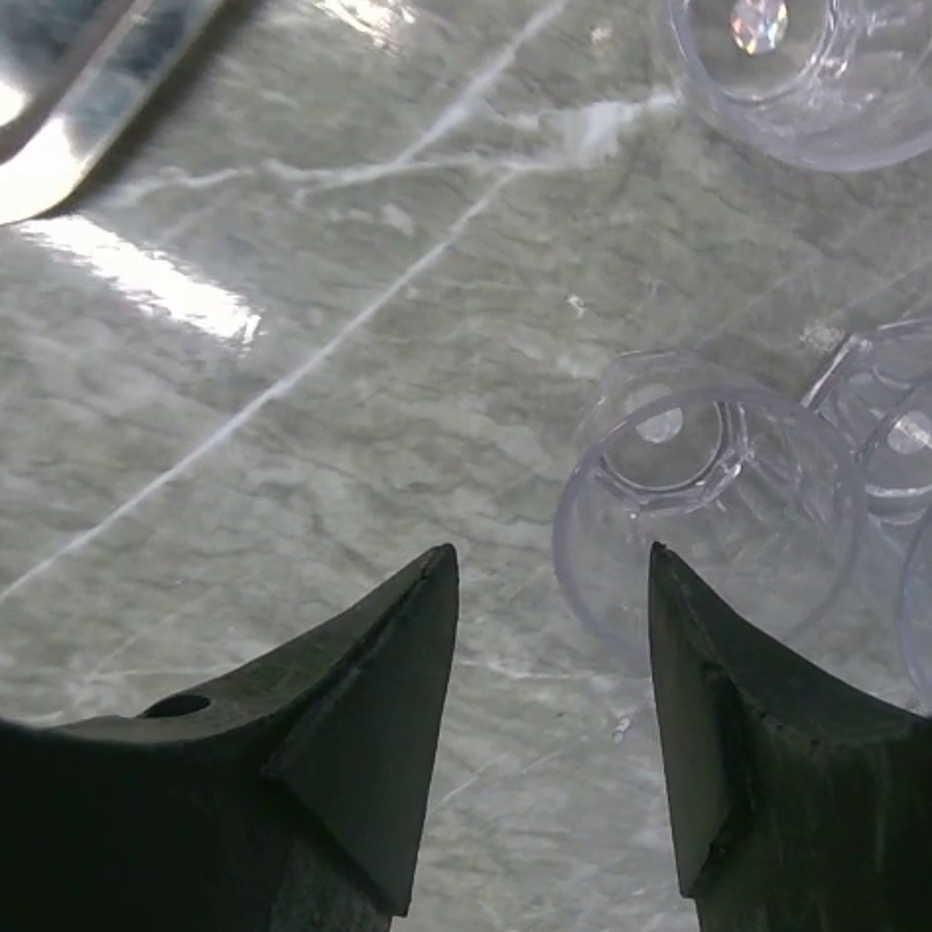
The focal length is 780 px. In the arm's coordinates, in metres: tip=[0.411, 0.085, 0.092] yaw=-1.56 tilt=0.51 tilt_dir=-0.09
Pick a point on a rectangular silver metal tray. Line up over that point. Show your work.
Rectangular silver metal tray: at (38, 79)
Spot straight below the gripper: (545, 436)
Error right in the image ≈ -0.117 m
Error up in the image ≈ 0.092 m
Image right, in the arm's axes = (cos(yaw), sin(yaw)) = (cos(-1.56), sin(-1.56)) = (0.011, -1.000)
Image up, in the arm's axes = (-sin(yaw), cos(yaw)) = (1.000, 0.011)
Move = error right × image right + error up × image up = -0.117 × (0.011, -1.000) + 0.092 × (1.000, 0.011) = (0.091, 0.118) m
Goal = tip + move = (0.411, 0.085) + (0.091, 0.118) = (0.502, 0.203) m
Distance to move = √(0.091² + 0.118²) = 0.149 m
Lined up to begin with (within 0.02 m)? 0.149 ≥ 0.02, so no
